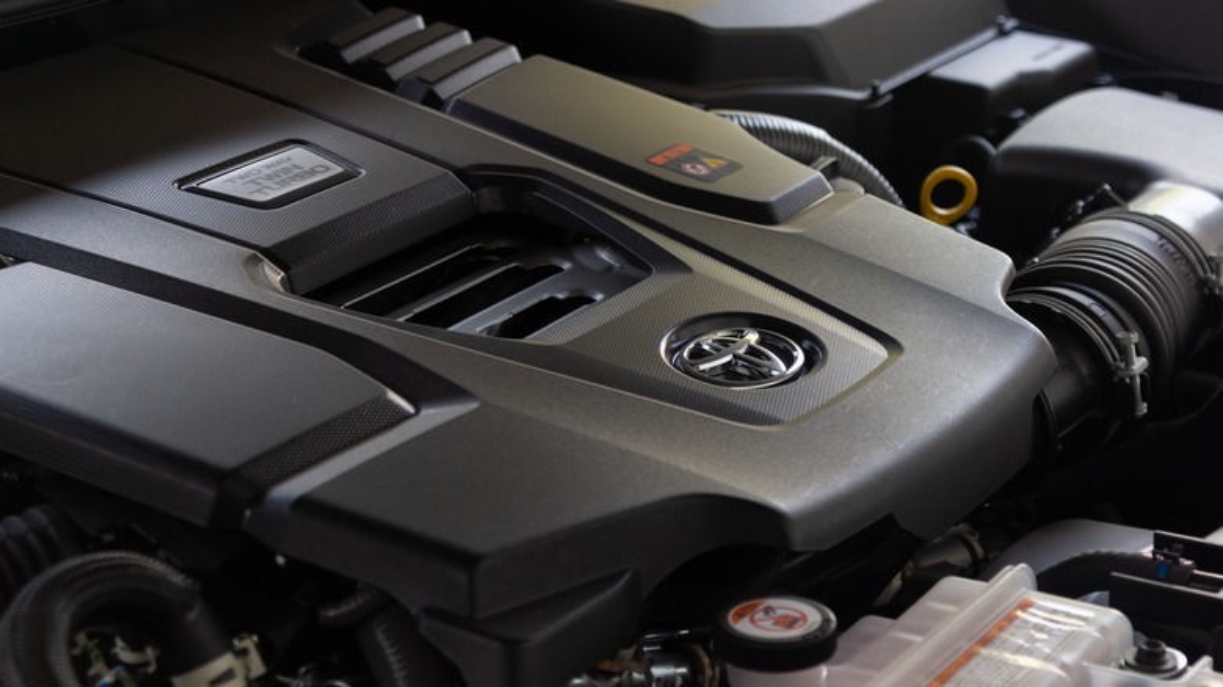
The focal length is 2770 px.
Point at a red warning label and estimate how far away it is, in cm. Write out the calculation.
Location: (695, 162)
Endpoints: (648, 157), (740, 168)
Size in the image = sqrt((740 - 648)**2 + (168 - 157)**2) = 93 px
Actual size ~ 6.0 cm
Distance = focal length * actual size / size in the image = 2770 * 6.0 / 93 = 178.7 cm
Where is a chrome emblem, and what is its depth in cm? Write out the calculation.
Location: (742, 358)
Endpoints: (675, 356), (805, 359)
Size in the image = sqrt((805 - 675)**2 + (359 - 356)**2) = 130 px
Actual size ~ 7.4 cm
Distance = focal length * actual size / size in the image = 2770 * 7.4 / 130 = 157.7 cm
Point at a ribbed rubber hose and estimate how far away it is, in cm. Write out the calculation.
Location: (812, 148)
Endpoints: (712, 110), (903, 203)
Size in the image = sqrt((903 - 712)**2 + (203 - 110)**2) = 212 px
Actual size ~ 14.6 cm
Distance = focal length * actual size / size in the image = 2770 * 14.6 / 212 = 190.8 cm
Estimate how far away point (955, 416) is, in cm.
155.9
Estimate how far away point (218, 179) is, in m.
1.701
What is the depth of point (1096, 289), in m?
1.751
